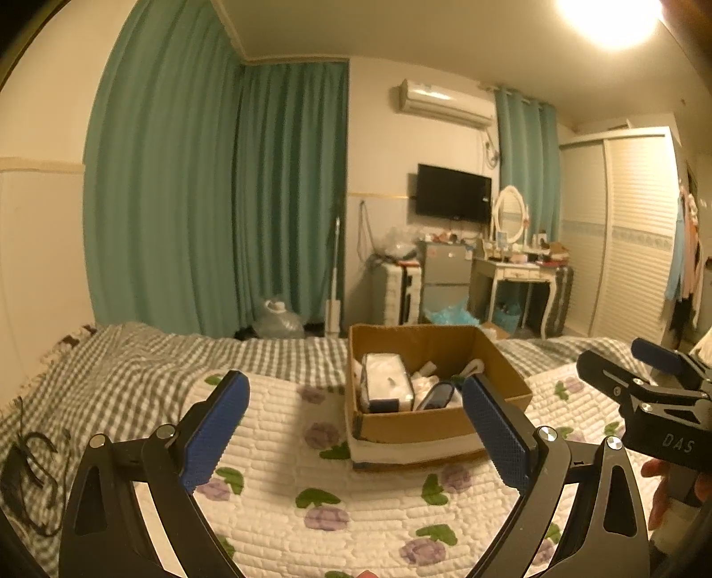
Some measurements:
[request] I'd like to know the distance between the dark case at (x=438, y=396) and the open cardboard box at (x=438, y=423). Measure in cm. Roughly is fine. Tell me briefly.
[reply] ~3 centimetres
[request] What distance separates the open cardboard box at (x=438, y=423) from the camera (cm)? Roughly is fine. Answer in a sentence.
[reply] The depth is 24 centimetres.
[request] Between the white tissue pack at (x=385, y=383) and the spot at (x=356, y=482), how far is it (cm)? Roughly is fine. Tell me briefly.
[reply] Around 14 centimetres, point to point.
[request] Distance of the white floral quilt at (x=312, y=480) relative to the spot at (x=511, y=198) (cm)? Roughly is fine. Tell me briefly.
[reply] Close to 257 centimetres.
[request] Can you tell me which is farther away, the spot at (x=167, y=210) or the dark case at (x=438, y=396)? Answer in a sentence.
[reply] The spot at (x=167, y=210) lies farther out.
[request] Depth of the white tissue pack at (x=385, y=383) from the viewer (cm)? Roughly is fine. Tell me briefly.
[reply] Around 27 centimetres.
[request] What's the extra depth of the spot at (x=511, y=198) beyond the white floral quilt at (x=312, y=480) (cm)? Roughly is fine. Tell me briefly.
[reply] About 178 centimetres.
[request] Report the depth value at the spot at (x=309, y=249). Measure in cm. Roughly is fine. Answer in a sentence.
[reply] It's roughly 215 centimetres from the lens.
